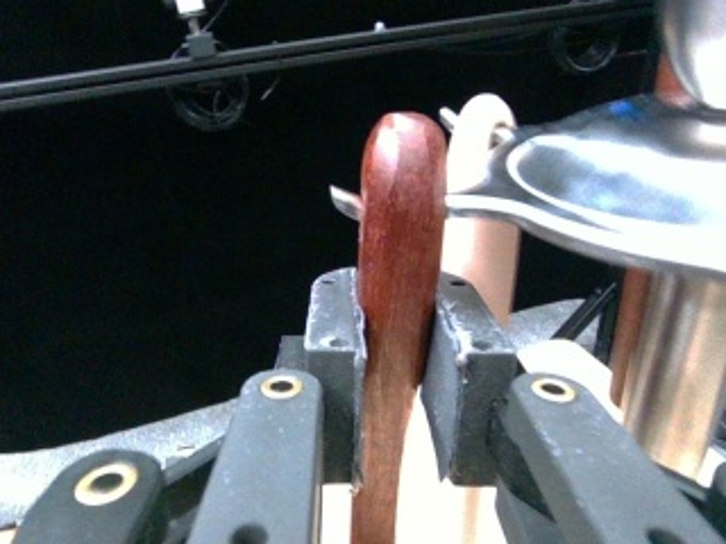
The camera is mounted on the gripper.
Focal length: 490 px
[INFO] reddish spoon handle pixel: (400,273)
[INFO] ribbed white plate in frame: No.
